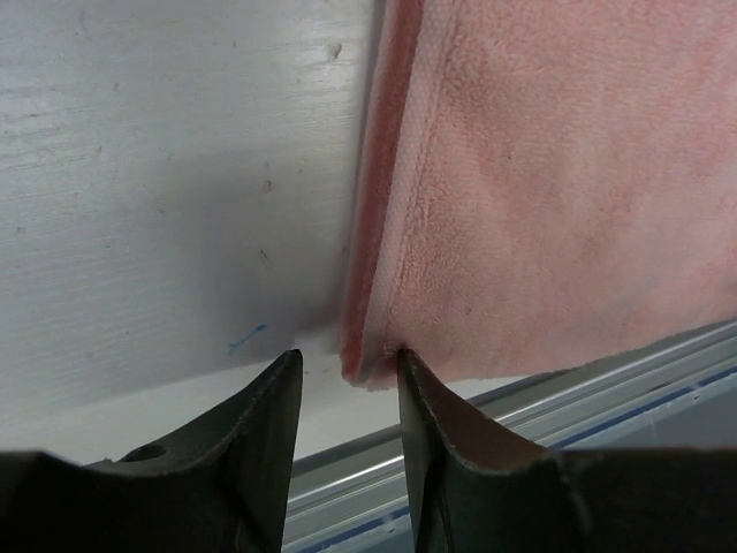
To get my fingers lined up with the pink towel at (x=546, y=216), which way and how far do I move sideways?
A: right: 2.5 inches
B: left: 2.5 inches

A

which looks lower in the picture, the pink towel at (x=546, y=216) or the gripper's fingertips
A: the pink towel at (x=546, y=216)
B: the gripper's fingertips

B

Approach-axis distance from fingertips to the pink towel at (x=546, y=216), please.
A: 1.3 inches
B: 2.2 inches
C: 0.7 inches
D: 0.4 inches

A

